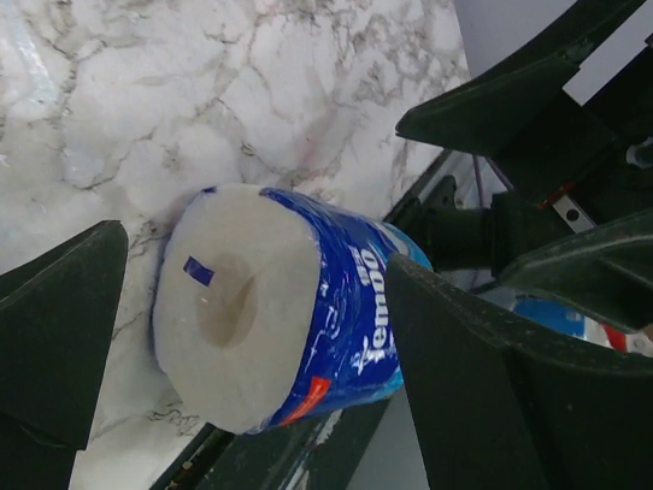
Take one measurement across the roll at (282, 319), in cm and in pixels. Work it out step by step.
True span ≈ 9.8 cm
Edges: (256, 431), (311, 199)
Apparent span = √((311 − 256)² + (431 − 199)²) = 238 px
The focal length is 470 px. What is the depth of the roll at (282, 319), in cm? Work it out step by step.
Distance from the camera = focal length × true span ÷ apparent span = 470 × 9.8 ÷ 238 = 19.4 cm
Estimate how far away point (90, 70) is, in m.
0.224
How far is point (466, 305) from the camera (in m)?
0.099
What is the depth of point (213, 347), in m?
0.201
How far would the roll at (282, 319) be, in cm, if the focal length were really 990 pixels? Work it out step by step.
Distance from the camera = focal length × true span ÷ apparent span = 990 × 9.8 ÷ 238 = 40.8 cm
